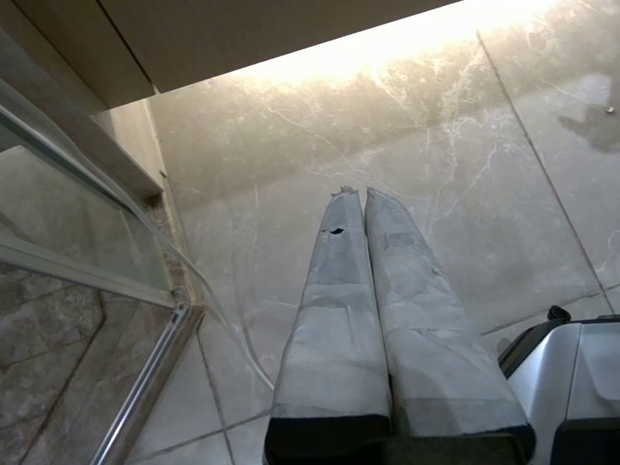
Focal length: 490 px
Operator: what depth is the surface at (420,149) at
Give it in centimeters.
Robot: Maybe 75.2 centimeters.
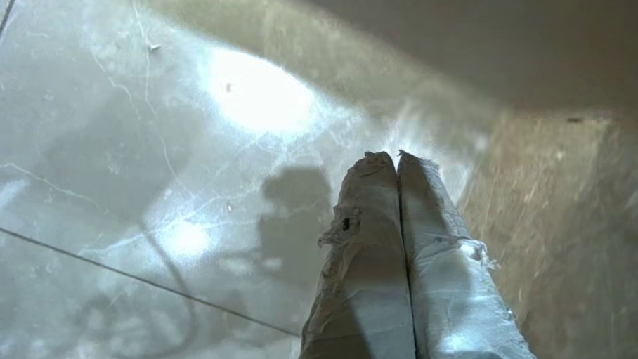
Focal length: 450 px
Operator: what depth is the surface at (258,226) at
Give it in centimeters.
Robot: Maybe 53.6 centimeters.
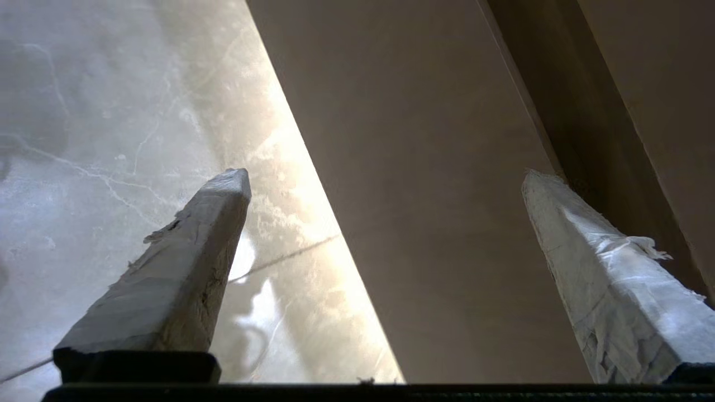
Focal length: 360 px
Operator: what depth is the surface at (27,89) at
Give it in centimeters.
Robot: Maybe 46.3 centimeters.
